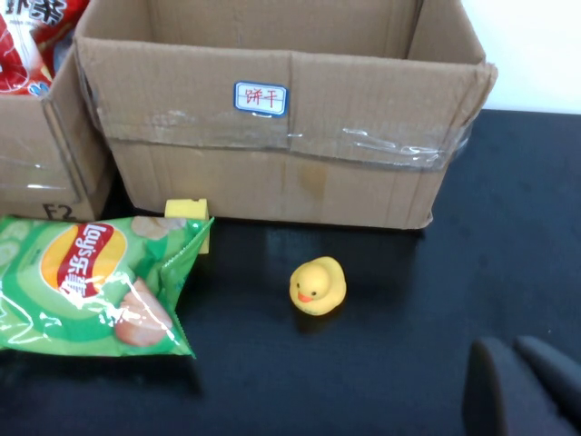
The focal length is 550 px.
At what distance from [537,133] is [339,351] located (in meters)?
0.360

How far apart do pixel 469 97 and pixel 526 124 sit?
28.3 cm

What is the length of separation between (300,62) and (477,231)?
0.256 m

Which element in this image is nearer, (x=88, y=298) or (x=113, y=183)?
(x=88, y=298)

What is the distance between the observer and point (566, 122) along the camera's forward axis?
631mm

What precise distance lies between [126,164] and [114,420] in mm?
207

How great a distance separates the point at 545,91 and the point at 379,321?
1.231ft

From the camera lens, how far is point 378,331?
45.4cm

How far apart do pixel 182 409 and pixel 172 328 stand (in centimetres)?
6.4

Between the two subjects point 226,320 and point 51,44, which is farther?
point 51,44

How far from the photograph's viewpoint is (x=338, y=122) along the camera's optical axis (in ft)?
1.336

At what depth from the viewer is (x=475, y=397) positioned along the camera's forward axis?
11.1 centimetres

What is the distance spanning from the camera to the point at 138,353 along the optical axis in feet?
1.328

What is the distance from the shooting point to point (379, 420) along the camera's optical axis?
0.408 meters

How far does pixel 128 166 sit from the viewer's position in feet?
1.564

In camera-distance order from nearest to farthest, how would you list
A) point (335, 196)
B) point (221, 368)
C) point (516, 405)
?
point (516, 405) < point (221, 368) < point (335, 196)

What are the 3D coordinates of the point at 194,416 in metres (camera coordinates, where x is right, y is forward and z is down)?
(-0.069, 0.406, 0.137)

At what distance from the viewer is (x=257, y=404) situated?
0.413m

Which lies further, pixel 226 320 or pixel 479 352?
pixel 226 320

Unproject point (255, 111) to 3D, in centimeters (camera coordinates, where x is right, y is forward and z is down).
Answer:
(-2.4, 40.6, -8.8)

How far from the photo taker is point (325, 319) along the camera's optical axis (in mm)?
460

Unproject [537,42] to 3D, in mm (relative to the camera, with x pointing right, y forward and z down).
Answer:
(270, 602, -204)

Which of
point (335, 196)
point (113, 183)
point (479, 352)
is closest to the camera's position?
point (479, 352)
